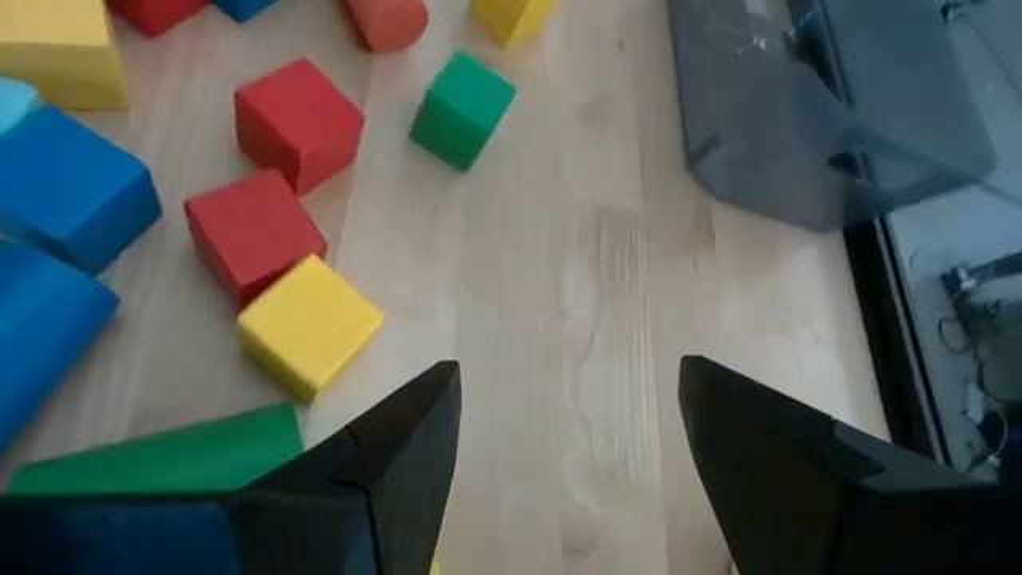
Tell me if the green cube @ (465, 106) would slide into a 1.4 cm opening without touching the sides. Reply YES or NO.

NO

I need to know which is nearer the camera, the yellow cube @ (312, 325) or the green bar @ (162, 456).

green bar

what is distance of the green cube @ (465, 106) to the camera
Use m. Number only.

0.199

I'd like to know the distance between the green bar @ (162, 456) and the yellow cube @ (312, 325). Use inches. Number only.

1.9

